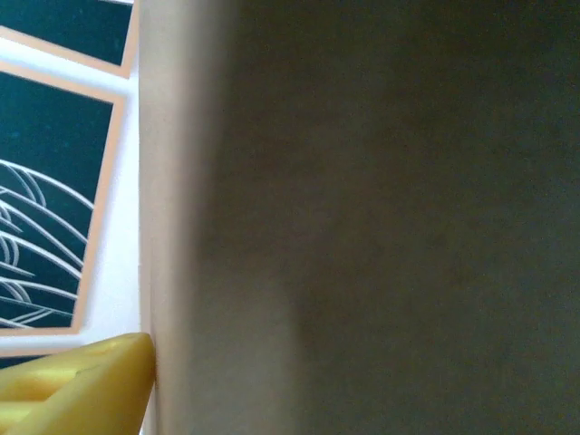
Along the camera's viewing axis, pixel (x=96, y=58) is 40.2 cm out.
Between pixel (x=106, y=403) and pixel (x=37, y=121), the more distant from the lens is pixel (x=37, y=121).
Pixel (x=113, y=188) is at a depth of 45.4 cm.
The distance between the lens and pixel (x=49, y=165) is 41.4 cm.
The picture puts pixel (x=51, y=321) at a depth of 47.1 cm.
The direct distance between pixel (x=96, y=58) and pixel (x=49, y=165) works out to 13.5 cm.
The depth of pixel (x=79, y=136) is 41.9 cm.
